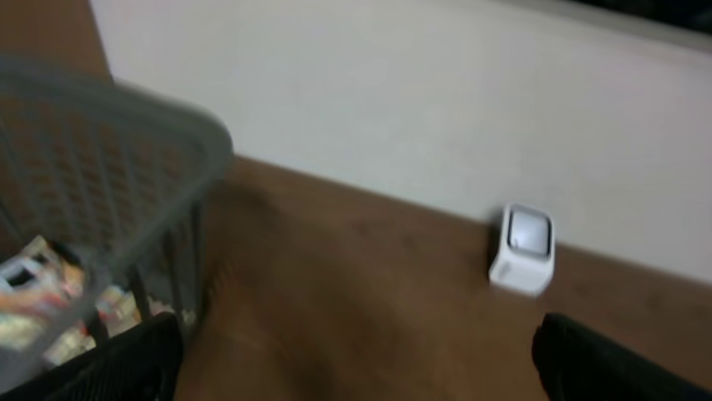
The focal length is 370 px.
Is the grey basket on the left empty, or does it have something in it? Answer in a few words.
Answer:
It has something in it
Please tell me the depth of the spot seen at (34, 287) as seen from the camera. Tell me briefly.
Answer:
0.394 meters, roughly.
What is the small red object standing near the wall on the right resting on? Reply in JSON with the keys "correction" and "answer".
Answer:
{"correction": "The small object near the wall is white, not red.", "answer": "a brown surface"}
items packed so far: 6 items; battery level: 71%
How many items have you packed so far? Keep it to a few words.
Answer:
6 items
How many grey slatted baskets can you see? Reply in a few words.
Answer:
Just one
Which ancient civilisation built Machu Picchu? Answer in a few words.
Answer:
The Inca
